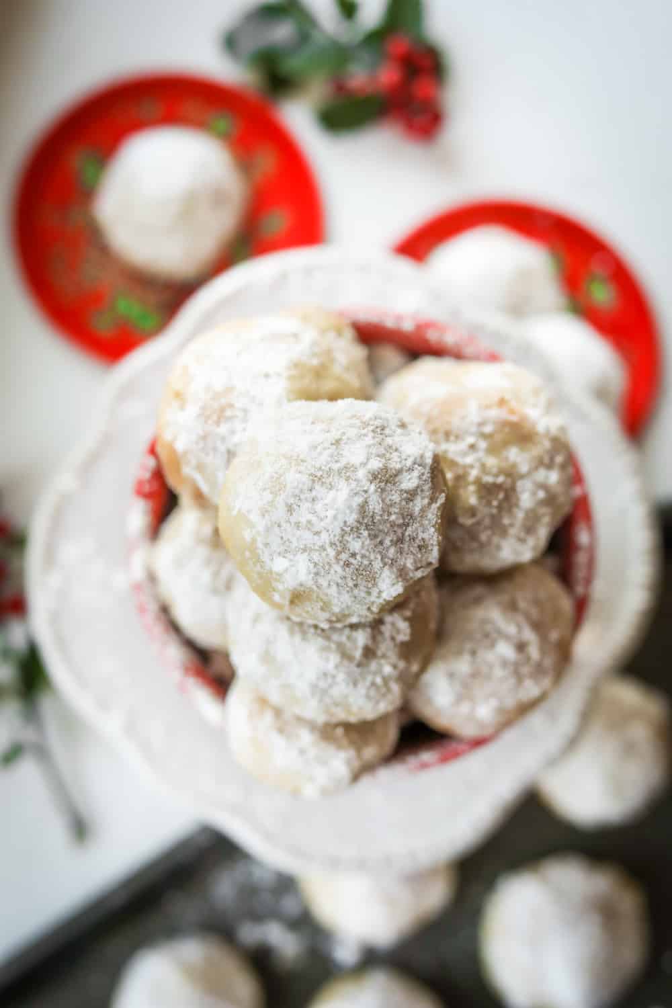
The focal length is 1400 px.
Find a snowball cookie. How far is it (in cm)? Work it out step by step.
Pixel: (334, 510)
Edges: (252, 586), (421, 431)
Apparent size = √((421 − 252)² + (586 − 431)²) = 229 px
Real size ≈ 4.4 cm
Distance from the camera = focal length × real size / apparent size = 1400 × 4.4 / 229 = 26.9 cm
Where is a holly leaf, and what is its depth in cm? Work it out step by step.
Pixel: (351, 111)
Edges: (320, 119), (384, 103)
Apparent size = √((384 − 320)² + (119 − 103)²) = 66 px
Real size ≈ 2.1 cm
Distance from the camera = focal length × real size / apparent size = 1400 × 2.1 / 66 = 44.5 cm
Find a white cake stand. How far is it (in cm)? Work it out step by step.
Pixel: (195, 745)
Edges: (58, 478), (567, 740)
Apparent size = √((567 − 58)² + (740 − 478)²) = 572 px
Real size ≈ 15.4 cm
Distance from the camera = focal length × real size / apparent size = 1400 × 15.4 / 572 = 37.7 cm
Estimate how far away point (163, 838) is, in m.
0.455
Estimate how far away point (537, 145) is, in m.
0.453
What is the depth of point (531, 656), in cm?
30.2
